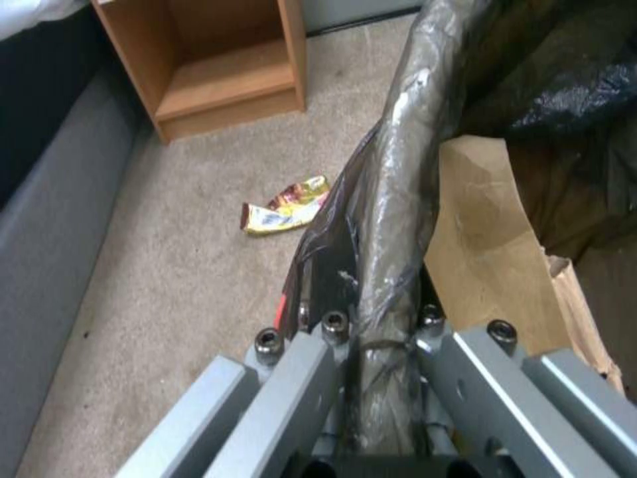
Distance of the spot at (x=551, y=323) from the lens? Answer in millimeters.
176 millimeters
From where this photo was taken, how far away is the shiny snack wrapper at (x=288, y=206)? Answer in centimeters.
64.0 centimeters
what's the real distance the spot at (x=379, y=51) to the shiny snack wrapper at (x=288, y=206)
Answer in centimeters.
48.4 centimeters
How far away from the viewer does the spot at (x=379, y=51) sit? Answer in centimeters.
89.4 centimeters
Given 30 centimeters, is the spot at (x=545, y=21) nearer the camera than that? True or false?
true
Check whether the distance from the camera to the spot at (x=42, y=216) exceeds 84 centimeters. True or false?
false
